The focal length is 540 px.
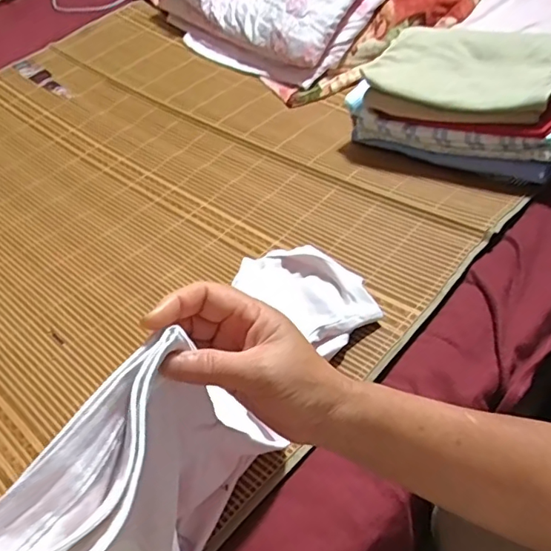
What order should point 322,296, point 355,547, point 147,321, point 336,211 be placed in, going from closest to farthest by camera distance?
point 147,321 < point 355,547 < point 322,296 < point 336,211

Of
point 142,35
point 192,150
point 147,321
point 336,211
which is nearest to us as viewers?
point 147,321

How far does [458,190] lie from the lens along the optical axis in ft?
2.317

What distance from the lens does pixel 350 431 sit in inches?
13.62

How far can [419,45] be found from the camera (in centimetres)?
77.9

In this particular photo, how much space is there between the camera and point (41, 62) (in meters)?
1.113

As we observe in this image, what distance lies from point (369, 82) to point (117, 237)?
1.320ft

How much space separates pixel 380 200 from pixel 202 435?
1.432 ft

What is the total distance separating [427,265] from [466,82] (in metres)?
0.278

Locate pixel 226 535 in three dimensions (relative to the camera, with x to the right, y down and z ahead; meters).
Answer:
(-0.041, 0.218, 0.441)

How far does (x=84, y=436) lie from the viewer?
0.962 feet

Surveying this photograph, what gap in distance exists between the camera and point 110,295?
0.665 metres

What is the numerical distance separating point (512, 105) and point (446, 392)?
0.378 metres

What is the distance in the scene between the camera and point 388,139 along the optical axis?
77.8 cm

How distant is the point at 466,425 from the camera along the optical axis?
1.149 ft

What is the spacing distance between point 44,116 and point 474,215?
30.29 inches

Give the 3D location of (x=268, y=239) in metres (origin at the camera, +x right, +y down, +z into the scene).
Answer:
(-0.009, -0.047, 0.716)

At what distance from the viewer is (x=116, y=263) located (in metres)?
0.709

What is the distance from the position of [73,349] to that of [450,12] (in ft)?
2.804

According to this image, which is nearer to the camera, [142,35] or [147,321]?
[147,321]

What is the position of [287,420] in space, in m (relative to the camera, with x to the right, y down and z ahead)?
(0.008, 0.094, 0.343)

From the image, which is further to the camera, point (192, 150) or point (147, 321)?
point (192, 150)

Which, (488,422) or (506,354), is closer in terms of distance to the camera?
(488,422)
